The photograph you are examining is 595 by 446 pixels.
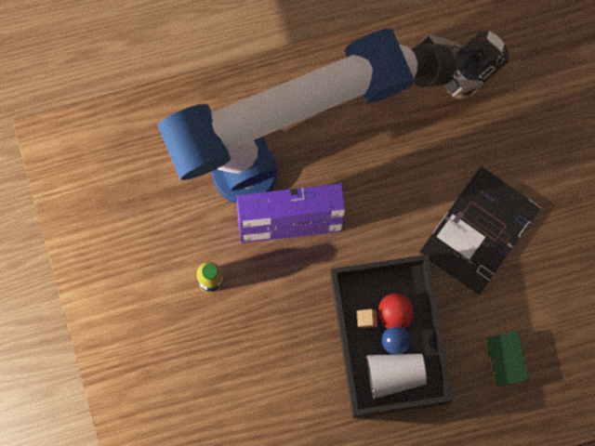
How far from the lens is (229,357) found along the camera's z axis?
5.004 meters

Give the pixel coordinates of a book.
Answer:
(480, 229)

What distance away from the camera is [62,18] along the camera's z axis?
5.917 metres

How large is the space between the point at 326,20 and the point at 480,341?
1.204 metres

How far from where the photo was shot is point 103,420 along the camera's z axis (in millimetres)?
4979

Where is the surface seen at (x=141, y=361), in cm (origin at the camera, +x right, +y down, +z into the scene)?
(-31.7, 28.3, 500.0)

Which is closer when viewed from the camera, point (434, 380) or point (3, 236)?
point (434, 380)

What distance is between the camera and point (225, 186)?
502.7cm

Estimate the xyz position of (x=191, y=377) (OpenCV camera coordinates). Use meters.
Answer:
(-0.217, 0.315, 4.996)

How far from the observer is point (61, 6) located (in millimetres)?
5922

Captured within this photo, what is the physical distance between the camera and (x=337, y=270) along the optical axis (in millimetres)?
4960

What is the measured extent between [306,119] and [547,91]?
1.655 feet

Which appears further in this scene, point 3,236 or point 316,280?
point 3,236

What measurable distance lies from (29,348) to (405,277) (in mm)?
1153

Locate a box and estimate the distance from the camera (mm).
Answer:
(290,213), 4780 mm

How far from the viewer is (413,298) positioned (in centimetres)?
502.5

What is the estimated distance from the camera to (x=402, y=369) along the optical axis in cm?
492.0

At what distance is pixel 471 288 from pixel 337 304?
0.286 metres
